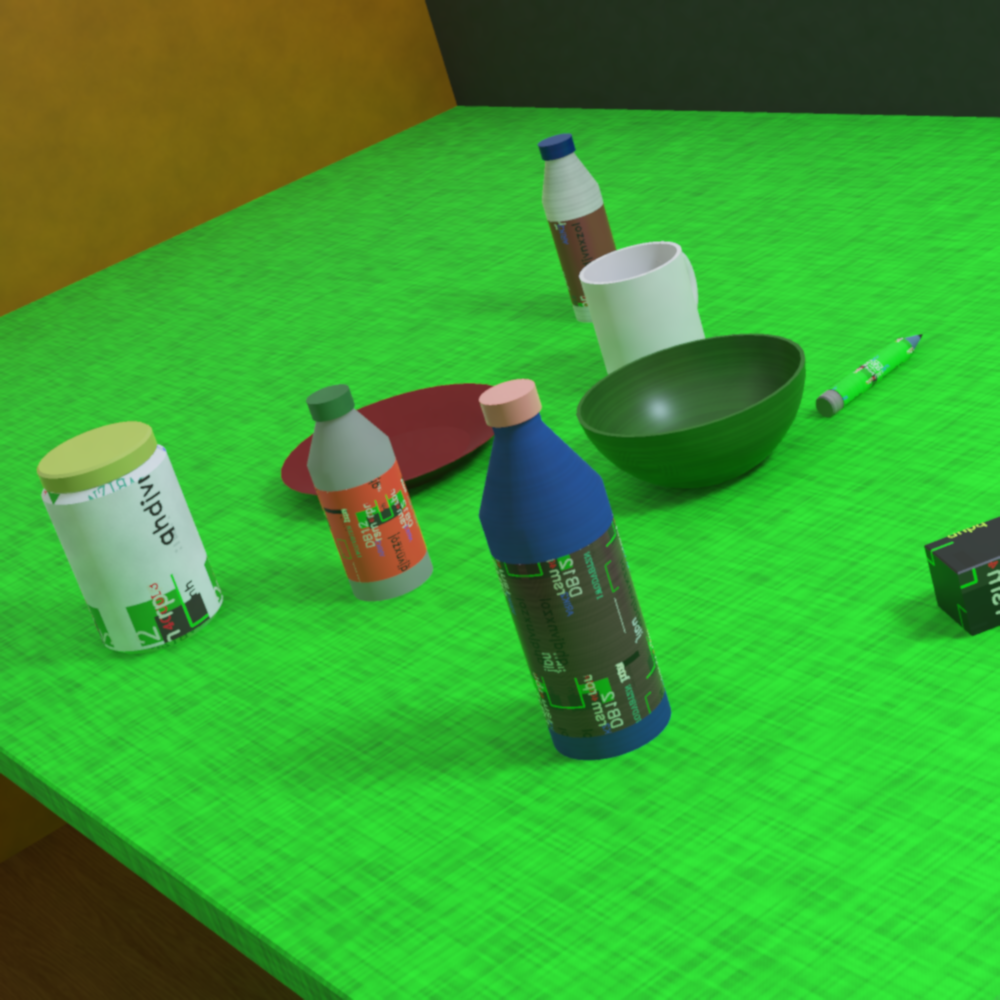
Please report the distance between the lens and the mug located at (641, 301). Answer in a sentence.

Seen from the camera, the mug located at (641, 301) lies at a depth of 1.52 m.

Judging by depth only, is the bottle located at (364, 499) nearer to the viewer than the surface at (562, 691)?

No.

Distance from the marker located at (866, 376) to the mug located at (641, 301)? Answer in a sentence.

distance from the mug located at (641, 301) to the marker located at (866, 376) is roughly 0.19 m

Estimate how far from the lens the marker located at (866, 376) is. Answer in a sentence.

Looking through the camera, the marker located at (866, 376) is about 1.43 m away.

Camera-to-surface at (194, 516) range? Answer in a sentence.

Looking through the camera, the surface at (194, 516) is about 1.61 m away.

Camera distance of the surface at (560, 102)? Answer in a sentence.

The distance from the camera to the surface at (560, 102) is 2.51 m.

